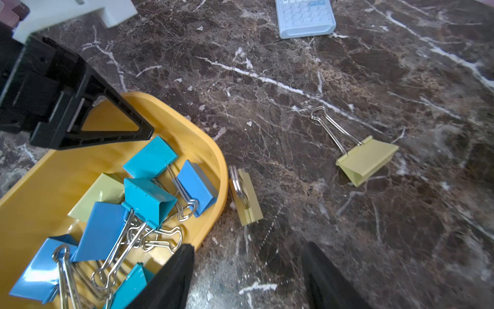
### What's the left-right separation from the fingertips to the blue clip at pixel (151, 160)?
4.3 in to the left.

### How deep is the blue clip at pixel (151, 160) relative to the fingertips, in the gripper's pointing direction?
~4.4 in.

